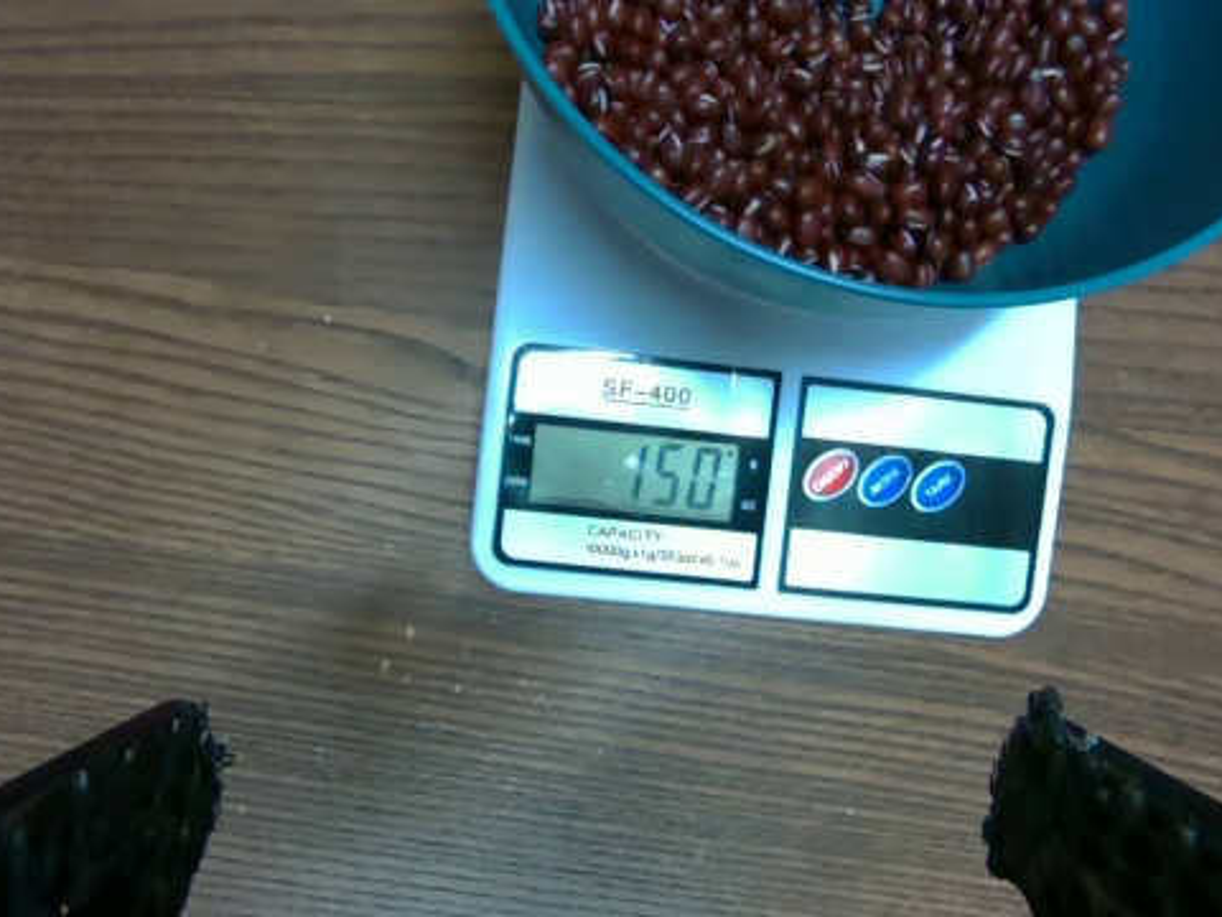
(1) The display located at (x=604, y=469), length end to end? I need it in inches. Reply in plain English.
Solution: Approximately 2.0 inches.
(2) Before I do anything, I need to know how wide the display located at (x=604, y=469) is. I need it in inches. Reply in plain English.
Solution: It's about 0.8 inches across.
(3) How long would a straight line from the display located at (x=604, y=469) to the white plastic scale located at (x=762, y=457) be? I need it in inches. Reply in plain English.
Solution: Around 1.6 inches, point to point.
